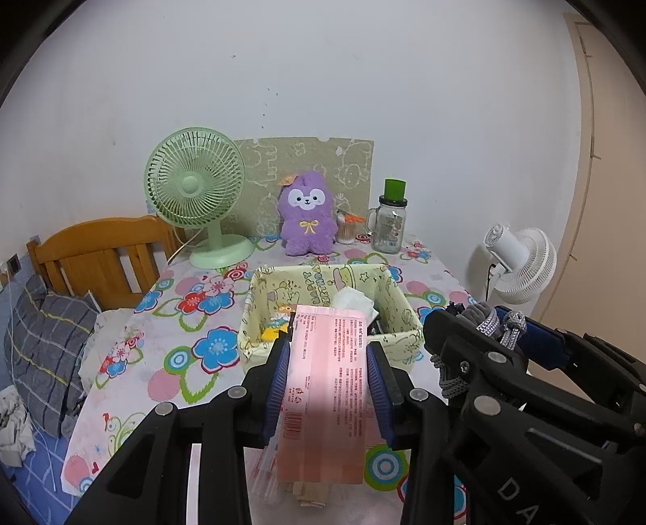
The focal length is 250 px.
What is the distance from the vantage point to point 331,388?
0.107m

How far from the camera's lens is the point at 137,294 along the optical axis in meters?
0.727

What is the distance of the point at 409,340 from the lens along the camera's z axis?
0.805 ft

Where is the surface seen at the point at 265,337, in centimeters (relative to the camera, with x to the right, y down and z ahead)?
(-7.2, 6.7, 29.1)

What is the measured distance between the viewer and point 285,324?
31.1 centimetres

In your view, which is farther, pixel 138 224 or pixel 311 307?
pixel 138 224

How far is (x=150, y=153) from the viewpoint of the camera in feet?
1.686

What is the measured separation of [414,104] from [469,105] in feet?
0.685

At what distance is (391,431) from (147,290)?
0.923 metres

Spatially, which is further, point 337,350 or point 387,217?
point 387,217

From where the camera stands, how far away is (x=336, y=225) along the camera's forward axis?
62.1 centimetres

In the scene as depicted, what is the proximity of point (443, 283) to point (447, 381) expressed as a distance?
0.471 m

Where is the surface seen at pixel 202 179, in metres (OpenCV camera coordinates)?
(-0.231, -0.193, 0.398)

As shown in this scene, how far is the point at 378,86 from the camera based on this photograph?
0.510m

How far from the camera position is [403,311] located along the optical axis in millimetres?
289

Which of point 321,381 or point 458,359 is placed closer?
point 458,359

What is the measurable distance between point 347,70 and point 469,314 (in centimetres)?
68.9

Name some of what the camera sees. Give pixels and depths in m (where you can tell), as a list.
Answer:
- pink printed packet [329,388]: 0.107 m
- wooden bed headboard [97,259]
- white fan [521,263]: 0.629 m
- yellow fabric basket [398,291]: 0.311 m
- green desk fan [198,194]: 0.410 m
- purple plush toy [308,218]: 0.576 m
